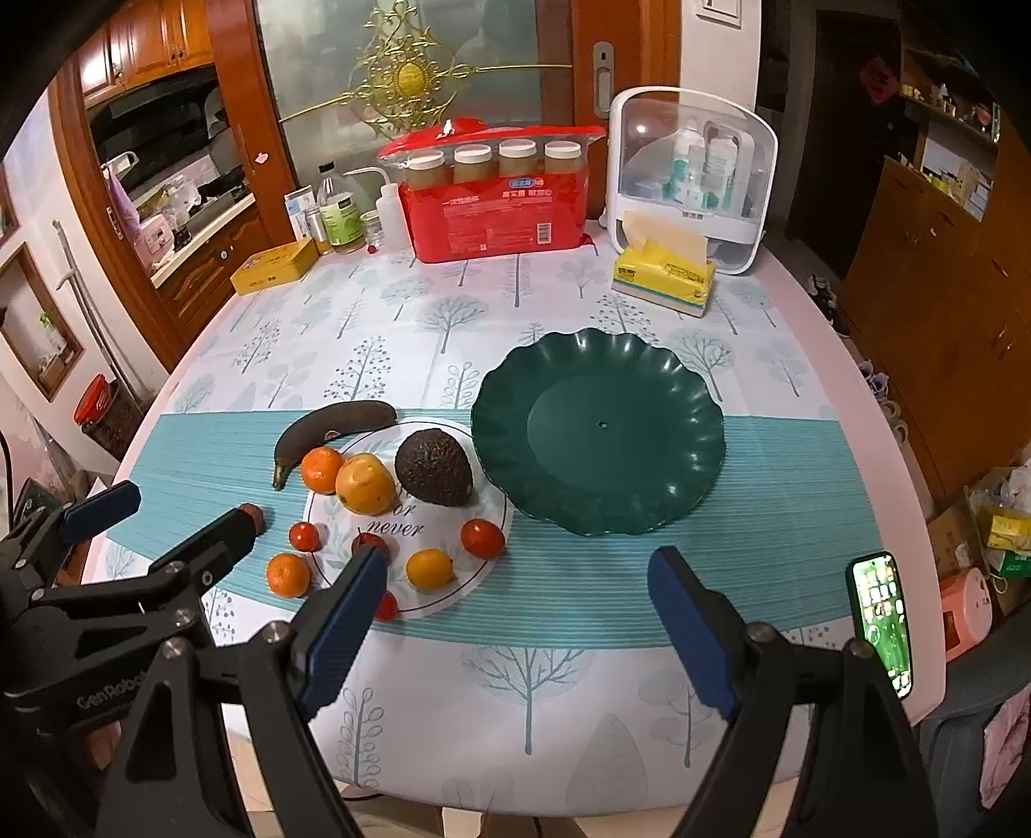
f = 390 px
<question>Between the avocado at column 431, row 463 and the dark banana at column 327, row 423, which is nearer the lens?</question>
<answer>For the dark banana at column 327, row 423 versus the avocado at column 431, row 463, closer to the camera is the avocado.</answer>
<question>Would a ruler show the avocado at column 431, row 463 as wider than 0.03 m?</question>
<answer>Yes</answer>
<question>Estimate depth: the green plate at column 599, row 434.</question>
<answer>Seen from the camera, the green plate at column 599, row 434 lies at a depth of 0.366 m.</answer>
